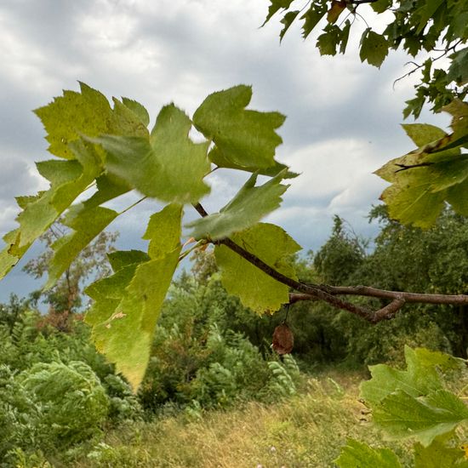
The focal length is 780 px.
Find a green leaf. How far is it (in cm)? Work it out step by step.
Position in the image: (133, 301)
Endpoints: (117, 371), (165, 209)
Apparent size = sqrt((165 - 117)^2 + (371 - 209)^2) = 169 px
True size: about 9.9 cm
Depth = focal length * true size / apparent size = 780 * 9.9 / 169 = 45.7 cm
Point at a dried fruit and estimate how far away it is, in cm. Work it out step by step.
Position in the image: (282, 339)
Endpoints: (282, 323), (283, 353)
Apparent size = sqrt((283 - 282)^2 + (353 - 323)^2) = 30 px
True size: about 2.0 cm
Depth = focal length * true size / apparent size = 780 * 2.0 / 30 = 52.0 cm
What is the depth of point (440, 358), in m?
0.544
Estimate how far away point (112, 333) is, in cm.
45.9
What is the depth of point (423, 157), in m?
0.515
